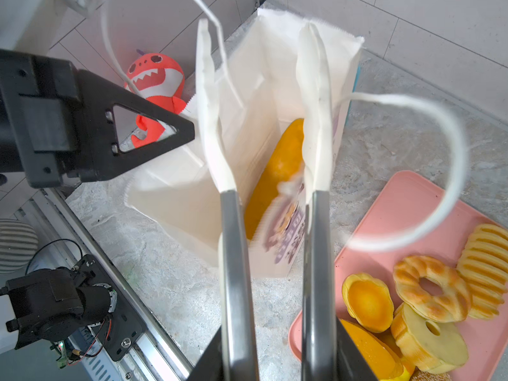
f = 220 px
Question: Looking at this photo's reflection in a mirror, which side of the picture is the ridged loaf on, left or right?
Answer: Left

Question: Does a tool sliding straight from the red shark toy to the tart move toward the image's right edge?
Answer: Yes

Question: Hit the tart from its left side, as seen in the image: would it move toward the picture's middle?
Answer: No

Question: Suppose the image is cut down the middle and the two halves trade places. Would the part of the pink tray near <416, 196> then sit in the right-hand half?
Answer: No

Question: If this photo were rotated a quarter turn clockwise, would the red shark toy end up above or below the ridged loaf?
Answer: Above

